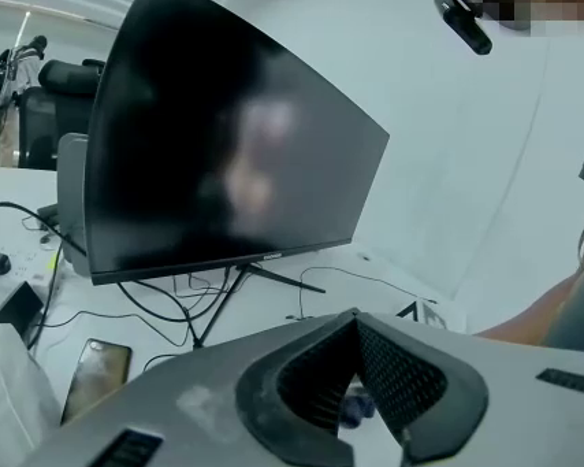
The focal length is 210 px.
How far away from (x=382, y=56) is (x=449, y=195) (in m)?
0.852

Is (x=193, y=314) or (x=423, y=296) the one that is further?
(x=423, y=296)

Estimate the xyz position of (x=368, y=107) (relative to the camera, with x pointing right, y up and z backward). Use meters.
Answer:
(0.371, 0.659, -0.902)

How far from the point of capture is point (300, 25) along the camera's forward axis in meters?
1.252

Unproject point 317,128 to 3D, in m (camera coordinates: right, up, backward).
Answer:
(0.040, 0.190, -0.342)

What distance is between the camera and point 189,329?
34.3 cm

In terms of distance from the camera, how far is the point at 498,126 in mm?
486

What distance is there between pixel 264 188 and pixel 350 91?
1.021 m

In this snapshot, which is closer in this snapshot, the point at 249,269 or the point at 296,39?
the point at 249,269

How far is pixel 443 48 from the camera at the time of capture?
1.894 feet

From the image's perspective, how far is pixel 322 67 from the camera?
1.112m

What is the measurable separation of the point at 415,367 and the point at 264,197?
0.325 metres

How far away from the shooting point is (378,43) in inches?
32.26

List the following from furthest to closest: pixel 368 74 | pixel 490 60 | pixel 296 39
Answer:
pixel 296 39 → pixel 368 74 → pixel 490 60

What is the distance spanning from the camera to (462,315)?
1.978 ft

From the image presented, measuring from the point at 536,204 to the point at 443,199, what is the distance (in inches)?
15.15

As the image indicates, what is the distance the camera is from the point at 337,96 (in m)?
0.329

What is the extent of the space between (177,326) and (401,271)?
808mm

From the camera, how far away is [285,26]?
54.36 inches

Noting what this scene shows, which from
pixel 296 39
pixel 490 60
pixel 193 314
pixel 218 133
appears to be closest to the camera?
pixel 218 133

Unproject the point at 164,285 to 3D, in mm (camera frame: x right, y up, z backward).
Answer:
(-259, -106, -407)

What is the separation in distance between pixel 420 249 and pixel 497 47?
103.7 centimetres

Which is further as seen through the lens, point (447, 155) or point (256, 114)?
point (447, 155)
